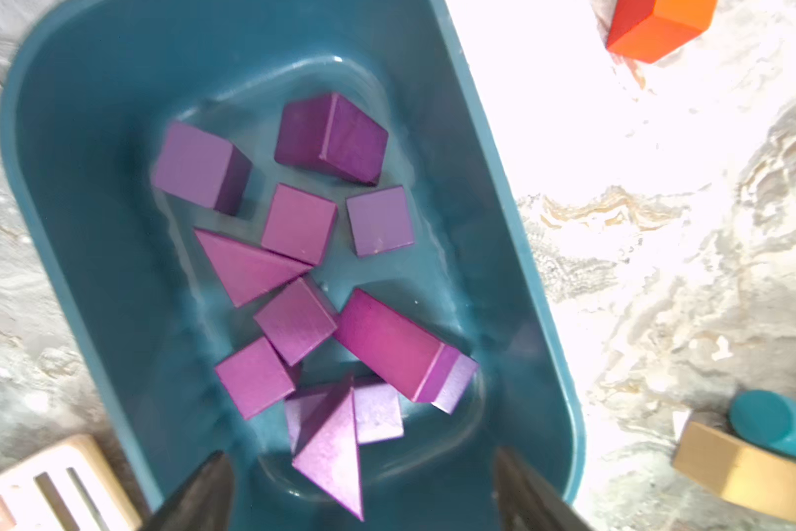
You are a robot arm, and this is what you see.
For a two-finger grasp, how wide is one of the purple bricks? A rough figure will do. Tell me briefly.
Around 3 cm, I'd say.
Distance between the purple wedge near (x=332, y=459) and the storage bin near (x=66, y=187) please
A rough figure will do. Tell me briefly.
Somewhere around 15 cm.
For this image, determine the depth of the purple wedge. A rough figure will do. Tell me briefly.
Approximately 14 cm.
